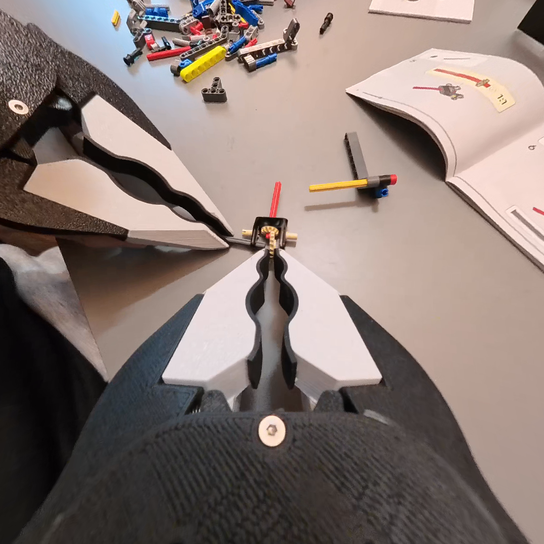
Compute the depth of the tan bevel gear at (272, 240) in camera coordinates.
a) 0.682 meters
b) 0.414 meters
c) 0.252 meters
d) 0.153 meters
d)
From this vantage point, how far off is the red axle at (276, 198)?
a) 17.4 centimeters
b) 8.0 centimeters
a)
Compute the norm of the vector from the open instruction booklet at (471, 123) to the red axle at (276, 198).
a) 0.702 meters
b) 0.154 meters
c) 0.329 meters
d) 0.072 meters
b)
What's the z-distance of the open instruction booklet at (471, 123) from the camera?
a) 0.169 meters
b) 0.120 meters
a)
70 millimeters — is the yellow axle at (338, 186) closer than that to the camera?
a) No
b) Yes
a)
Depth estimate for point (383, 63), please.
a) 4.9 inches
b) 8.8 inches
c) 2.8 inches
b)
